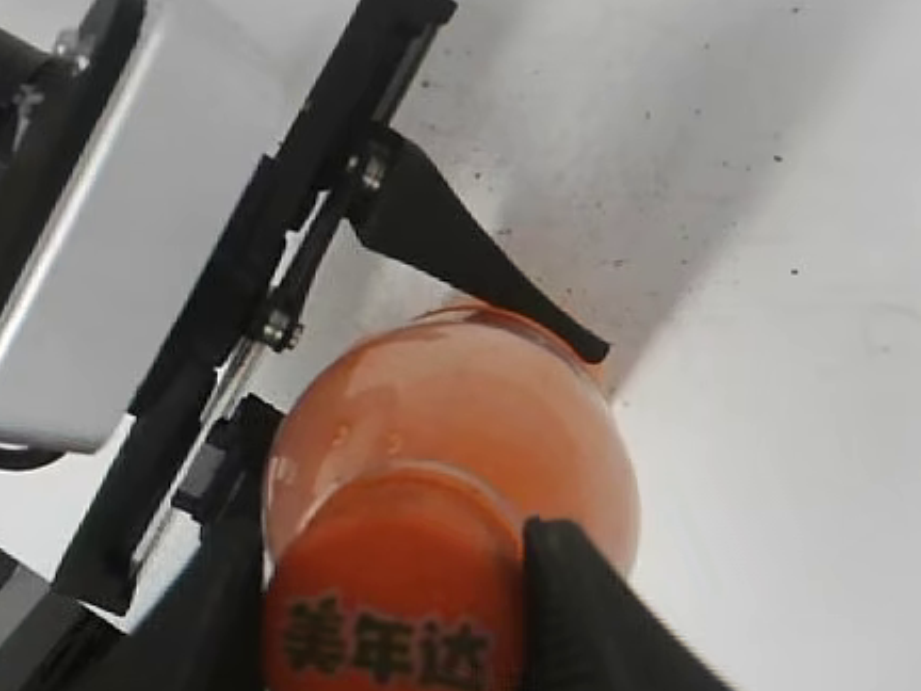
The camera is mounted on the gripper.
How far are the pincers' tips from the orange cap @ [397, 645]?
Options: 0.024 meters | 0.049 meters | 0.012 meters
0.012 meters
